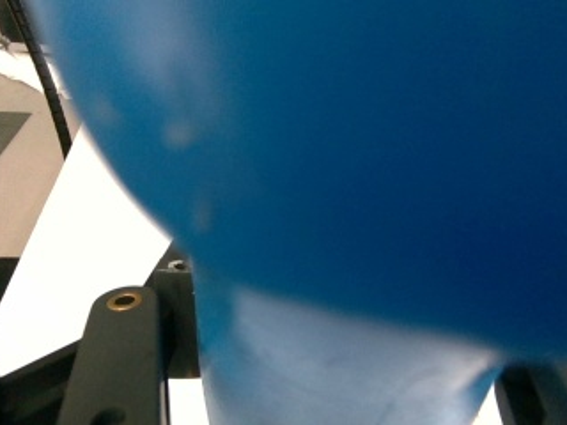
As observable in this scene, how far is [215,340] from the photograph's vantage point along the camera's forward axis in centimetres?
7.3

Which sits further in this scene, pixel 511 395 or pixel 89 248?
pixel 89 248

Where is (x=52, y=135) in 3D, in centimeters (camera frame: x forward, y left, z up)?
(137.4, 84.1, 28.0)

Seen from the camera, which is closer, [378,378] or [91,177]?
[378,378]

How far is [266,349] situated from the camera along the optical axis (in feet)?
0.21

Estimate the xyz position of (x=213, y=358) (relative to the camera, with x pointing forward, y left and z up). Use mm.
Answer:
(76, 14, -29)

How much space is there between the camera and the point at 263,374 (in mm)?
69

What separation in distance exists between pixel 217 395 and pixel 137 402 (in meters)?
0.04

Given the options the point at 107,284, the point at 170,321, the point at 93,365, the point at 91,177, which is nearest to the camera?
the point at 93,365

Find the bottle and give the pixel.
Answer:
(399, 160)

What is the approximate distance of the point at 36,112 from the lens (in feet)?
4.82

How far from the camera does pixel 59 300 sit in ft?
0.72

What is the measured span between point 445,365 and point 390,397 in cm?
1.1

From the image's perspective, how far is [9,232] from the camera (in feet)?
3.41

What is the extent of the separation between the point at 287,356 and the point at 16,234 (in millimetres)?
1224

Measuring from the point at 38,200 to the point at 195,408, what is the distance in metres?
1.19

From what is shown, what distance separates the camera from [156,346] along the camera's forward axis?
63 millimetres

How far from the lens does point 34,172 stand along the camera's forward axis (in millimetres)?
1223
